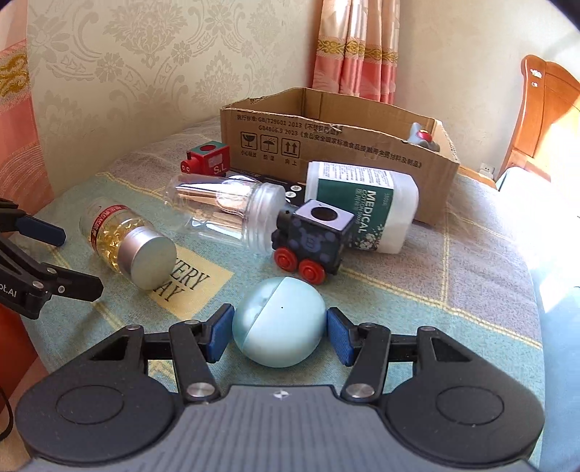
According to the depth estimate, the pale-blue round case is 12.4 centimetres from the camera.
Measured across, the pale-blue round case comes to 4.4 centimetres.
